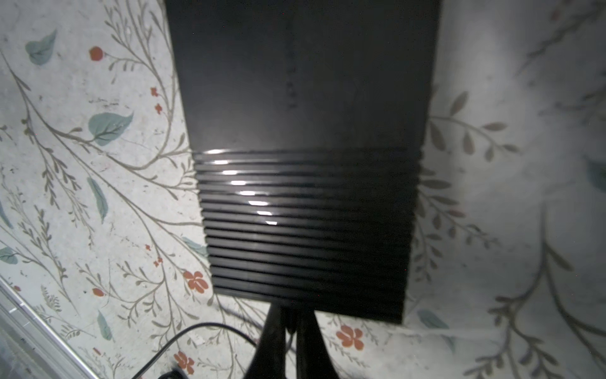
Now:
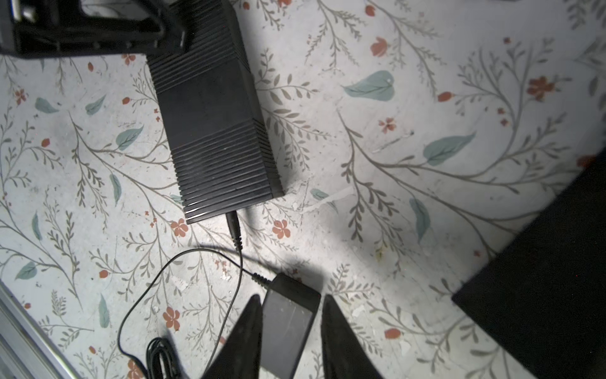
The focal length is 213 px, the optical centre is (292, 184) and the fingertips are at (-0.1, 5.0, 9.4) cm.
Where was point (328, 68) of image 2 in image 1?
[575, 103]
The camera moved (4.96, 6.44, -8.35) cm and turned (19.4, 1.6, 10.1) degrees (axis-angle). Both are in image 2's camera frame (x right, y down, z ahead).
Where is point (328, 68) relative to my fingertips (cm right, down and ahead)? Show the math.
In image 1: (575, 103)
Lens distortion: small
Corrected for the turn = (575, 103) rotated by (-19.4, -1.6, -10.1) degrees = (524, 139)
Disparity in x = 524 - 328 = 196 px
Pixels from centre = 524 - 292 = 232 px
Depth = (focal length × move right - pixels from centre × move ahead) / disparity = (213 × 4.96 - 232 × (-8.35)) / 196 = (1056.48 - (-1937.2)) / 196 = 2993.68 / 196 = 15.3 cm
Right of the camera ≈ 2.6 cm
Down from the camera ≈ -7.9 cm
From the fingertips = (right, down, depth) - fingertips = (2.6, -7.9, 15.3) - (-0.1, 5.0, 9.4) = (2.7, -12.9, 5.9) cm
Between the fingers? no
